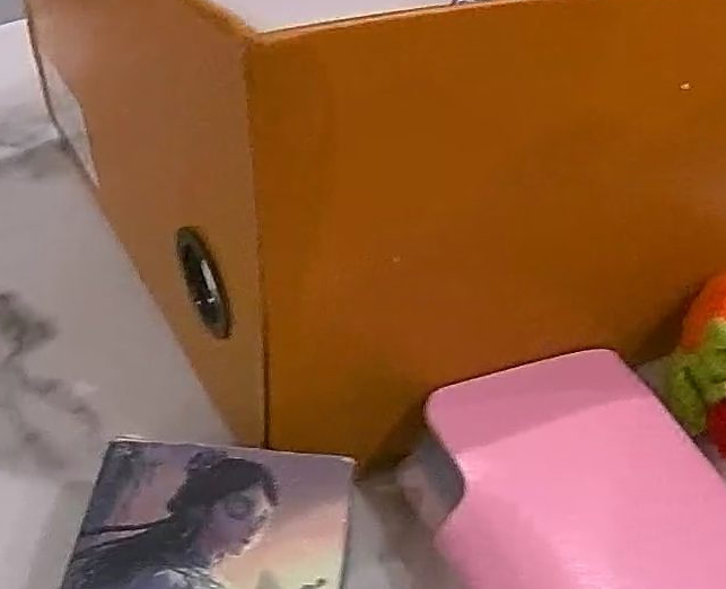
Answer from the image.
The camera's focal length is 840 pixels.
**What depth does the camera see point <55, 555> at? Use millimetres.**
~184 millimeters

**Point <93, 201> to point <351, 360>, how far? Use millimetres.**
~161 millimeters

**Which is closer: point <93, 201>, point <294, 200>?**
point <294, 200>

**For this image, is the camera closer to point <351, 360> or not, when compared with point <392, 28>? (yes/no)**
no

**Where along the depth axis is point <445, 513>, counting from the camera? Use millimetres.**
~185 millimeters

